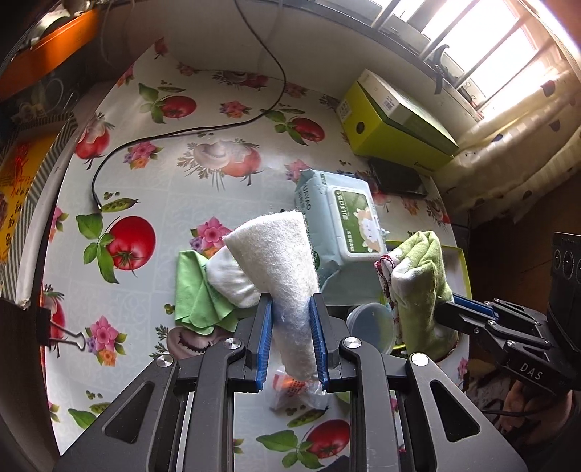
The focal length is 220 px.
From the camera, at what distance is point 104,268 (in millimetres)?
194

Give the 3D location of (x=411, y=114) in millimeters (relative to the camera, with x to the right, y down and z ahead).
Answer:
(215, -226, 301)

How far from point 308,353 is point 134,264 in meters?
0.215

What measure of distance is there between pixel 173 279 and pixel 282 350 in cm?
16.5

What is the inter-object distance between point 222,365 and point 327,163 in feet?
1.181

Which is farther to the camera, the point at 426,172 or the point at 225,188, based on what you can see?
the point at 426,172

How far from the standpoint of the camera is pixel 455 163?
1.466 feet

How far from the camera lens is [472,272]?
0.799 meters

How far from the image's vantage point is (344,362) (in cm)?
7.3

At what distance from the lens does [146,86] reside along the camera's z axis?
0.267 m

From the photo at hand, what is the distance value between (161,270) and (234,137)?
0.747 ft

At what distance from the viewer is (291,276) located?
0.116 m

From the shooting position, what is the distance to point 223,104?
0.339m

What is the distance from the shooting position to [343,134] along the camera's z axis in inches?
16.58

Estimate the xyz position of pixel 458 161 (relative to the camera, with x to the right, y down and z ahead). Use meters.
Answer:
(0.455, -0.222, 0.440)

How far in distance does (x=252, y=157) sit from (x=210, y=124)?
0.099 meters

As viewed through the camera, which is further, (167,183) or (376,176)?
(376,176)

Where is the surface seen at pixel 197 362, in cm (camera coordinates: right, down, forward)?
(-3.5, 4.5, 7.2)

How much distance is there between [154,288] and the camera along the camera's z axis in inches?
8.35

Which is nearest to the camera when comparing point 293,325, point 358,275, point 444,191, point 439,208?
point 293,325

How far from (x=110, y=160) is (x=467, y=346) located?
768 mm

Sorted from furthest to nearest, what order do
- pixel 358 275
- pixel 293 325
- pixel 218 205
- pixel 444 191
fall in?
1. pixel 444 191
2. pixel 218 205
3. pixel 358 275
4. pixel 293 325

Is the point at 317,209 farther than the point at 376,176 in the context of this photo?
No
